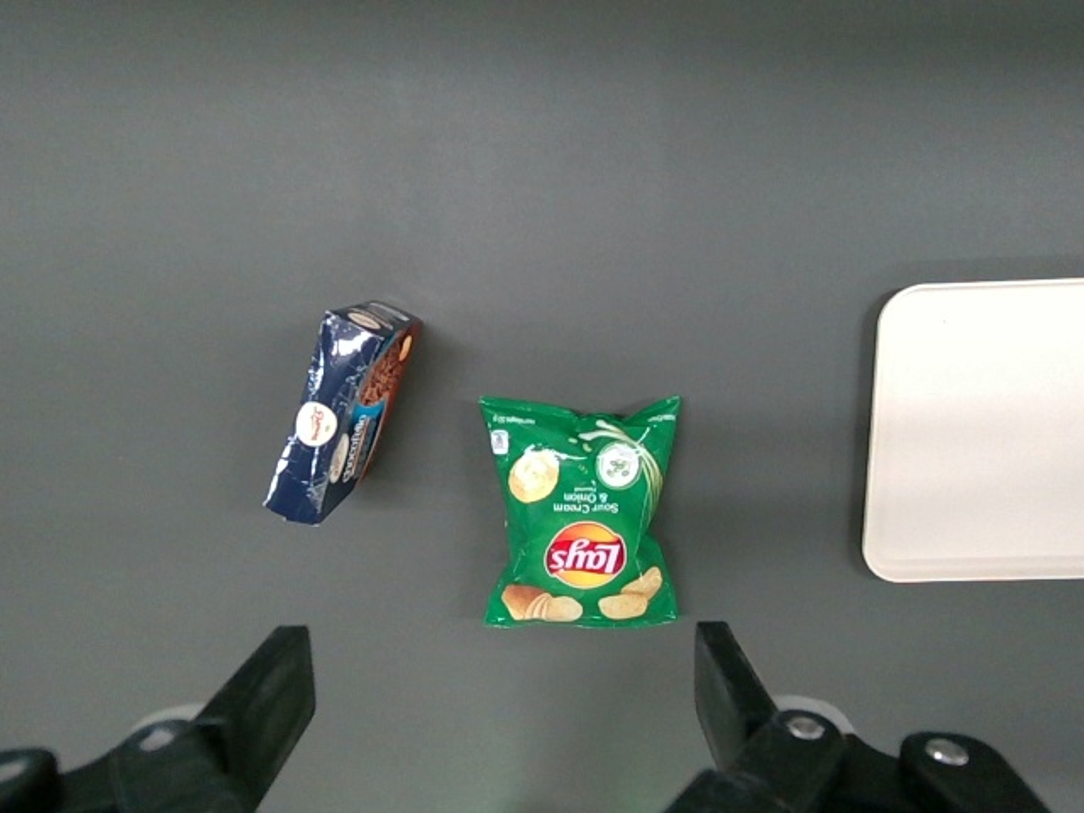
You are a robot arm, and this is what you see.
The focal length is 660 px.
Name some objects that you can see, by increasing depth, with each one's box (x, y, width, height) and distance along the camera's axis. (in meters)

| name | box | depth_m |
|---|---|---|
| dark blue snack box | [264, 301, 158, 224] | 0.444 |
| green chip bag | [479, 396, 202, 231] | 0.509 |
| white tray | [864, 279, 220, 302] | 0.558 |

